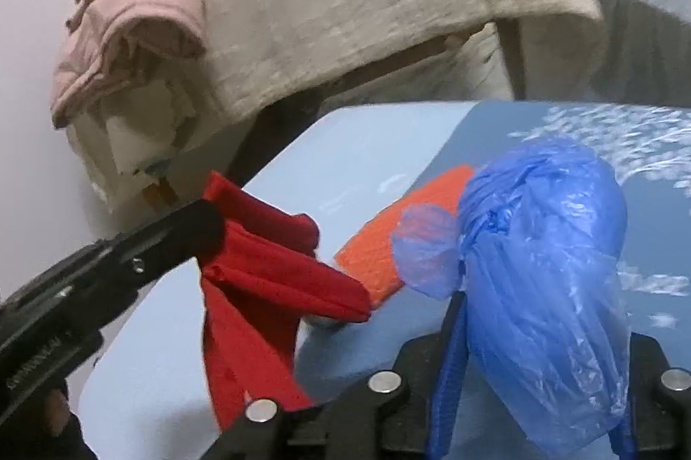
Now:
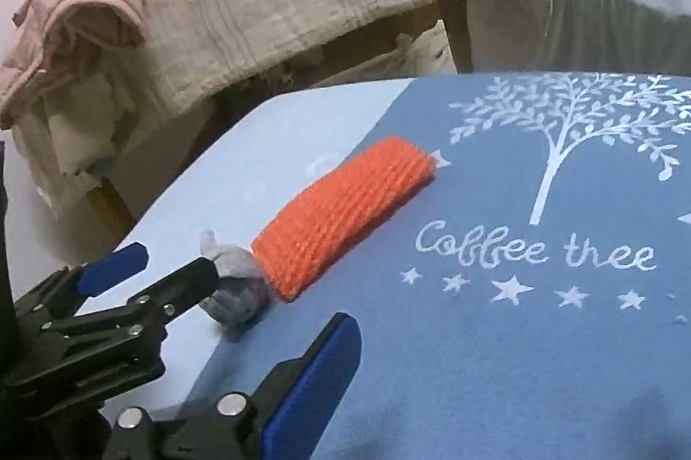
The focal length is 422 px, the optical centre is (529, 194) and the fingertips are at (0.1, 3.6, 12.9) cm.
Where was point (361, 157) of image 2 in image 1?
[432, 180]
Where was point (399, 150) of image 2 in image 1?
[467, 177]
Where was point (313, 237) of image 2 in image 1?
[393, 254]
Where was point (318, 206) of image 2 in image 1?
[396, 226]
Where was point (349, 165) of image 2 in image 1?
[422, 188]
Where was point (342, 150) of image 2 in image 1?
[411, 172]
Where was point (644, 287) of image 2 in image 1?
[677, 310]
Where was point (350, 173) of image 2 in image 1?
[423, 196]
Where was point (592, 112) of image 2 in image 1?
[639, 147]
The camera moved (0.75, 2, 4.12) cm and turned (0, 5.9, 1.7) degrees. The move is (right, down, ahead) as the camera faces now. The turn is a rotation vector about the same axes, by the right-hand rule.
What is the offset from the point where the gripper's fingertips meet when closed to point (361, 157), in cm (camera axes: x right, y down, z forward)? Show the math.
In image 1: (432, 180)
Lens distortion: too large to triangulate
Depth by eye ≈ 27.8 cm
Right of the camera ≈ -11.8 cm
Down from the camera ≈ -2.6 cm
From the fingertips = (right, down, depth) − fingertips = (-11.8, -2.6, 27.8) − (0.1, 3.6, 12.9) = (-11.9, -6.2, 14.9) cm
Between the fingers? no
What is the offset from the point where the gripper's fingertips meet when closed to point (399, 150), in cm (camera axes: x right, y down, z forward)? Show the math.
In image 1: (467, 177)
Lens distortion: too large to triangulate
Depth by eye ≈ 27.7 cm
Right of the camera ≈ -8.8 cm
Down from the camera ≈ -3.0 cm
From the fingertips = (right, down, depth) − fingertips = (-8.8, -3.0, 27.7) − (0.1, 3.6, 12.9) = (-8.9, -6.6, 14.8) cm
Between the fingers? no
